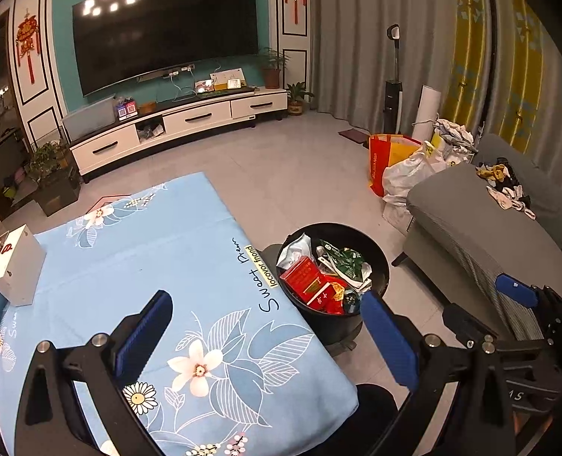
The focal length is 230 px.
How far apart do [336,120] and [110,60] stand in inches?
91.75

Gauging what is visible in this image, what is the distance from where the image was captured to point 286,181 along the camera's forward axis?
1394mm

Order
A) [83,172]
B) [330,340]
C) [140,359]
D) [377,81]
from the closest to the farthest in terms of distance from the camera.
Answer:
[140,359], [330,340], [83,172], [377,81]

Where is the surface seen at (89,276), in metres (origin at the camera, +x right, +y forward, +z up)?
(-0.422, 0.372, -0.110)

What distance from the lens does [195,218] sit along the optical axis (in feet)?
1.682

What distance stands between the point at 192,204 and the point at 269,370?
0.426 meters

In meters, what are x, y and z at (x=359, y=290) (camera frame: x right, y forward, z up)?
(0.158, 0.433, -0.124)

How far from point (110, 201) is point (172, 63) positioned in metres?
1.284

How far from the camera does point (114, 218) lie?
50.7 cm

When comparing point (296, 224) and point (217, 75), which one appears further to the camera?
point (217, 75)

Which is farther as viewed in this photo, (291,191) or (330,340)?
(291,191)

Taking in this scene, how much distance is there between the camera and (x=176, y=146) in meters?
1.789

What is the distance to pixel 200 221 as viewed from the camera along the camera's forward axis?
0.504 metres

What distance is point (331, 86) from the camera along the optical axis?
2209 mm

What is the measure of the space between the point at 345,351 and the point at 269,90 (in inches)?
87.48

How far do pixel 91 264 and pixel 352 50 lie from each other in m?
2.572

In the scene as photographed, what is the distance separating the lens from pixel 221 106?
1.757m

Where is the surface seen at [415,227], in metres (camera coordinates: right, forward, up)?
(0.503, 0.758, 0.000)

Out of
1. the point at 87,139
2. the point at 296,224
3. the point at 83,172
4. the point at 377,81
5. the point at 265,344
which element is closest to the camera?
the point at 265,344

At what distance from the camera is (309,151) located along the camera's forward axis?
5.598 ft

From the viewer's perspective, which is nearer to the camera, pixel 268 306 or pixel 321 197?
pixel 268 306

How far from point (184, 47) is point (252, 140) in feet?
3.572

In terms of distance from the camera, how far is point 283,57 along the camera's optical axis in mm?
1940
